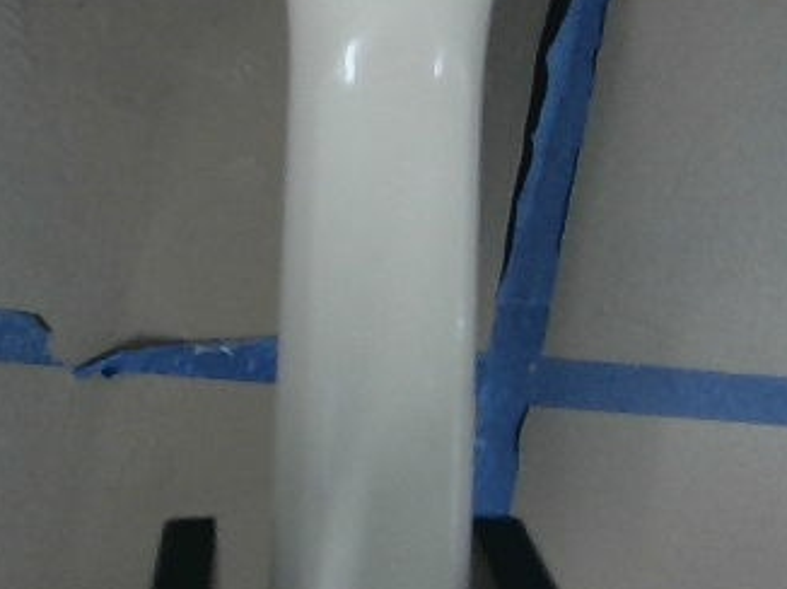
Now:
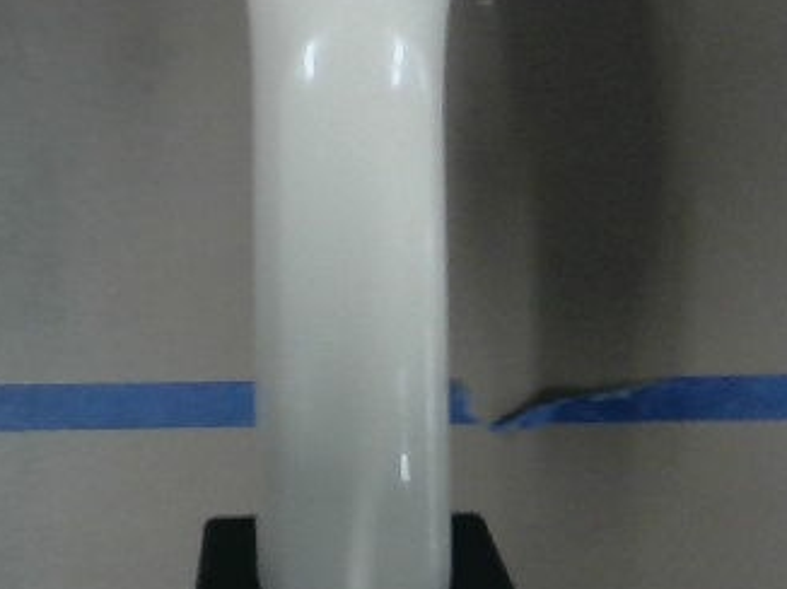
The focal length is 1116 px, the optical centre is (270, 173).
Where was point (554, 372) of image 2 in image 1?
[149, 315]
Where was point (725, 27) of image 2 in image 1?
out of view
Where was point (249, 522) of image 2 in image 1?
on the gripper
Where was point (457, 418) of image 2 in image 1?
[35, 355]
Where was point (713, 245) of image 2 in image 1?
hidden
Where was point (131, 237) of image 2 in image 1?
out of view
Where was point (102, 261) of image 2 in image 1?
out of view
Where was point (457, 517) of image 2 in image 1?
on the gripper
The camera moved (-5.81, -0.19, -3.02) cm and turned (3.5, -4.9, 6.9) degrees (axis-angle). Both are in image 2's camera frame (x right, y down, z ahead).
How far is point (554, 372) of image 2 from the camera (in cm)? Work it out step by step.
Match in image 1: (149, 315)
Lens distortion: small
With the camera's turn undone = (149, 315) rotated by (-3.5, 4.9, -6.9) degrees = (266, 392)
Shift in x = 266 - 554 = -288 px
Pixels from centre = 266 - 270 = -4 px
Depth = (focal length · move right - pixels from centre · move ahead) / shift = (1116 · (-5.81) - (-4) · (-3.02)) / (-288) = (-6483.96 - 12.08) / (-288) = -6496.04 / (-288) = 22.6 cm
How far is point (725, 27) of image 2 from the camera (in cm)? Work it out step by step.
Match in image 1: out of view, so can't triangulate
Depth by eye ≈ 21.1 cm
